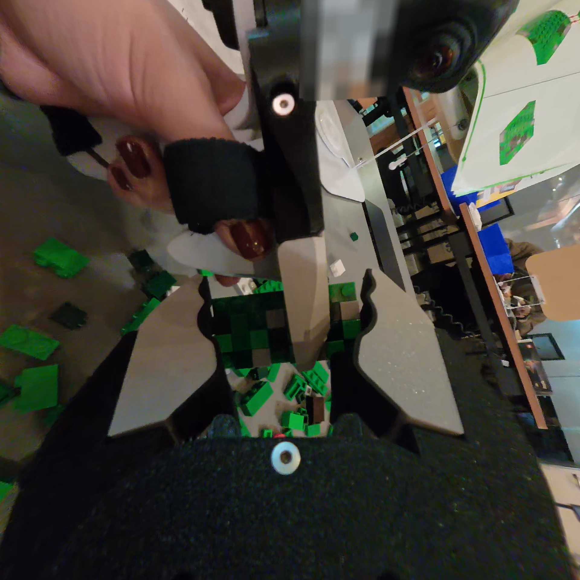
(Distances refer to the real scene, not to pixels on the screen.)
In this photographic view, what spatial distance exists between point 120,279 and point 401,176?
251.5 centimetres

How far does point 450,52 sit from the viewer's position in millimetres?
102

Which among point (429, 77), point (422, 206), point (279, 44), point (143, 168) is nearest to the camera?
point (279, 44)

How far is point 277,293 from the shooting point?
11.0cm

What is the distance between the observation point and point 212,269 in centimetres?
9.5

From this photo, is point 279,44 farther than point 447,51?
No

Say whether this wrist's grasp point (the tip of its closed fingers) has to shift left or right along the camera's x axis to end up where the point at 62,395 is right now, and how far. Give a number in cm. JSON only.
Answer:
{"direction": "left", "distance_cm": 9.6}

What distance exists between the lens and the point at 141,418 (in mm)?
61

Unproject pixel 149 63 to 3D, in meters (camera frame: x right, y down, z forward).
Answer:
(-0.039, -0.062, 0.067)

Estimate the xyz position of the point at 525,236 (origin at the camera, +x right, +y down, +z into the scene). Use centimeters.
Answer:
(275.1, -62.9, 283.9)

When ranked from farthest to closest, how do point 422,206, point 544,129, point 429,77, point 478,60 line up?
point 422,206
point 544,129
point 478,60
point 429,77

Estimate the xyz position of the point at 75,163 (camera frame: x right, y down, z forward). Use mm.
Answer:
(-97, -57, 110)

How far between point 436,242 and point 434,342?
198.2 cm

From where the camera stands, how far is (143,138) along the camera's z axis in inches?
3.62

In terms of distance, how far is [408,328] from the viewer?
0.087 m

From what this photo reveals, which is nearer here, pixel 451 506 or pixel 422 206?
pixel 451 506

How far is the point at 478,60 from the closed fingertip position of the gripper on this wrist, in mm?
310

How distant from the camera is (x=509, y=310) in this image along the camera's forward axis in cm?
143.9

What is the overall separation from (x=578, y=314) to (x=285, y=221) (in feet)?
5.560

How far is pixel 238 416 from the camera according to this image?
160 mm

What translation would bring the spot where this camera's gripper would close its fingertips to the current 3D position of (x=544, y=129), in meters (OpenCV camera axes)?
(0.299, -0.178, 0.141)

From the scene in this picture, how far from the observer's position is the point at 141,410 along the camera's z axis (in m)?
0.062

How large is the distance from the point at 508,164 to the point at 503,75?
103 millimetres

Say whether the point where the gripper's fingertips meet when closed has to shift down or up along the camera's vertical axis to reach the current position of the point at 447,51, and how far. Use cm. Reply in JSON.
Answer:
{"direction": "up", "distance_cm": 9.1}

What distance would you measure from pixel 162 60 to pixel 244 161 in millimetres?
34

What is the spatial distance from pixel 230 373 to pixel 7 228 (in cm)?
13.1
